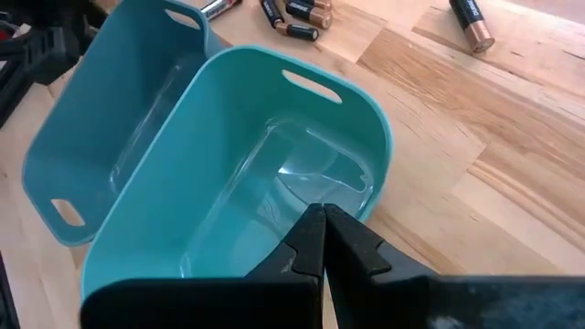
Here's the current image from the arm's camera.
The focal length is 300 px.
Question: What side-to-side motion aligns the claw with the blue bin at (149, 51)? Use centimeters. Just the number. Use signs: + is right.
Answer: -16.1

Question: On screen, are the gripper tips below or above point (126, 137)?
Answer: below

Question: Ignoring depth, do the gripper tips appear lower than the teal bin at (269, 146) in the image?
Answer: yes

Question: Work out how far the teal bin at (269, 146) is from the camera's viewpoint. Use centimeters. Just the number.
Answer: 25.5

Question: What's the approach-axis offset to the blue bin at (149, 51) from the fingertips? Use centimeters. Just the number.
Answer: 22.3

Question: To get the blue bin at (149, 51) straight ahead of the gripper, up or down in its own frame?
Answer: up

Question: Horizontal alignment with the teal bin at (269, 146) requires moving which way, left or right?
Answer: left

